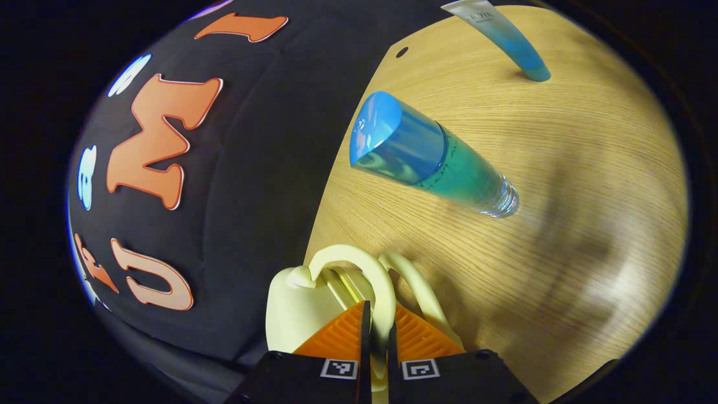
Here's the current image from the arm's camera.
- Can you tell how far the spot at pixel (x=456, y=230) is from the camera? Report lengths in meters. Number only.
= 0.209
- Range to the spot at pixel (x=469, y=293)? Report lengths in meters. Number only.
= 0.168
- Which is the more distant of the spot at pixel (x=303, y=237) and the spot at pixel (x=264, y=116)?
= spot at pixel (x=303, y=237)
- How far away does the spot at pixel (x=418, y=144) sit from the point where this was shot? Report lengths in meters. Number only.
= 0.087
- Distance of the spot at pixel (x=491, y=214) from the lens? Report lengths in meters. Number only.
= 0.156
- How much is the distance from the spot at pixel (x=264, y=116) to the spot at pixel (x=491, y=214)? Report lengths in meters. Number only.
= 0.570
